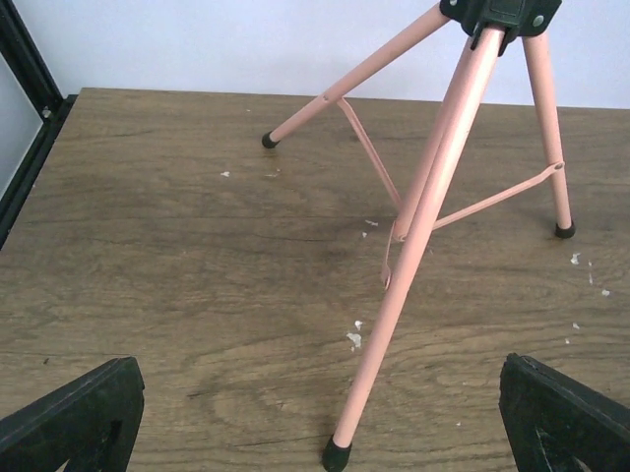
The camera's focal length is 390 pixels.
Operator: How far must I push the gripper forward so the fingertips line up with the tripod feet at (336, 456)? I need it in cm. Just the number.
Robot: 11.7
Operator: From the wrist camera view, is the tripod feet at (336, 456) on the gripper's left side?
Robot: No.
